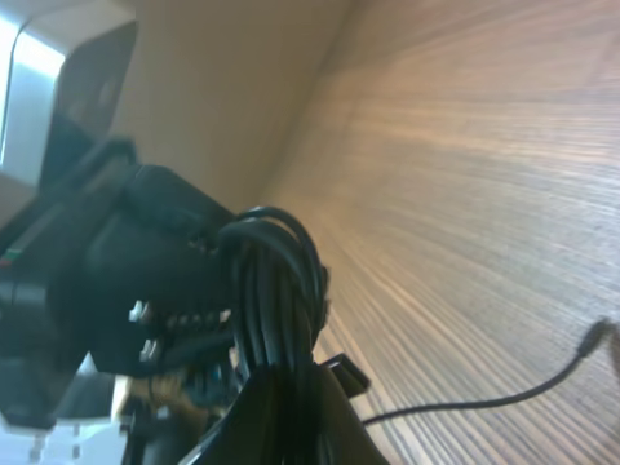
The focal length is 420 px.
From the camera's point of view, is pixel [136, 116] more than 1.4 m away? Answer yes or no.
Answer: No
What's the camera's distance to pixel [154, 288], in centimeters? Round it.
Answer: Around 13 cm.
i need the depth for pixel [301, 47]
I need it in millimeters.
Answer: 829 mm, roughly.
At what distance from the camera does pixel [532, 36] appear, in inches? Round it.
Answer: The depth is 14 in.
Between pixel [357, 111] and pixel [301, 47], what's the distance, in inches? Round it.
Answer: Close to 12 in.
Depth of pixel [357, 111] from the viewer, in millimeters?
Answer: I'd estimate 613 mm.
